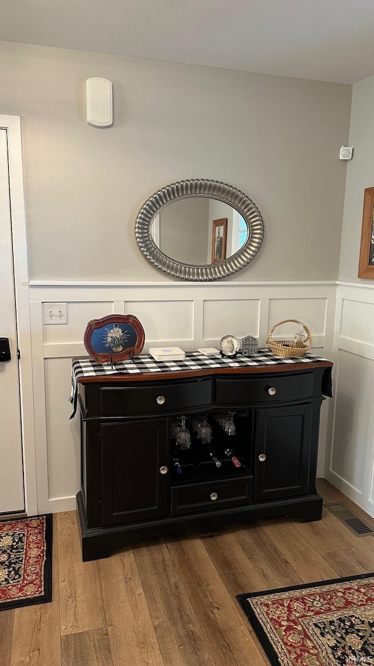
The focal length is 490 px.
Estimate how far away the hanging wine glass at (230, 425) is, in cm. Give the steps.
Edges: (230, 412), (230, 436)
Actual size ≈ 12.7 cm
Size in pixels = 436 − 412 = 24 px
Depth = focal length × actual size / size in pixels = 490 × 12.7 / 24 = 259.3 cm
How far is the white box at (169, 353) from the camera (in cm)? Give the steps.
Edges: (150, 354), (185, 352)
Actual size ≈ 18.7 cm
Size in pixels = √((185 − 150)² + (354 − 352)²) = 35 px
Depth = focal length × actual size / size in pixels = 490 × 18.7 / 35 = 261.8 cm
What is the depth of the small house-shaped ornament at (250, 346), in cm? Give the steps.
Edges: (249, 335), (249, 355)
Actual size ≈ 11.7 cm
Size in pixels = 355 − 335 = 20 px
Depth = focal length × actual size / size in pixels = 490 × 11.7 / 20 = 286.6 cm
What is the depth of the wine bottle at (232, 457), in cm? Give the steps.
Edges: (226, 448), (239, 468)
Actual size ≈ 12.6 cm
Size in pixels = √((239 − 226)² + (468 − 448)²) = 24 px
Depth = focal length × actual size / size in pixels = 490 × 12.6 / 24 = 257.2 cm
